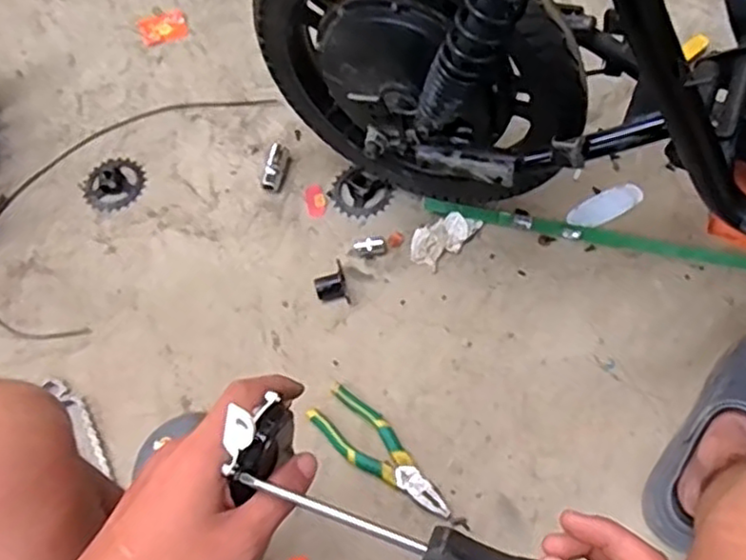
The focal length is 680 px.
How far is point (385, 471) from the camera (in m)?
0.773
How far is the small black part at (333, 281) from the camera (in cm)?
86.8
